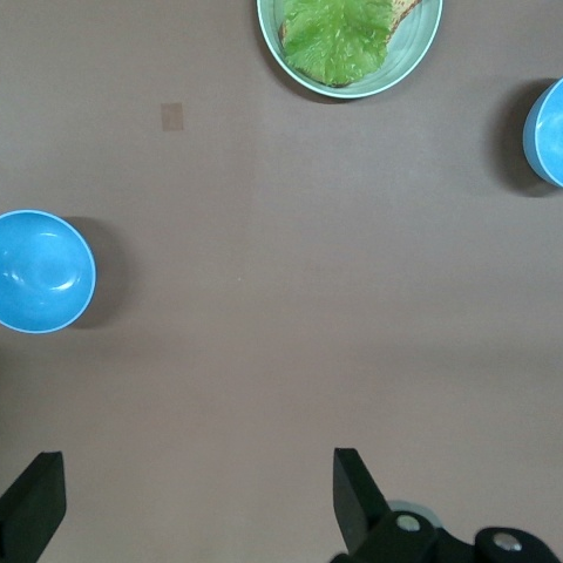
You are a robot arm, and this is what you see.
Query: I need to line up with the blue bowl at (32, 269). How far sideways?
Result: Left 8.7 in
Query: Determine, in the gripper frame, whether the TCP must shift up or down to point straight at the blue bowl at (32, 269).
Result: Up
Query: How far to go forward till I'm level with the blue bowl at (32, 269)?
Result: 14.6 in
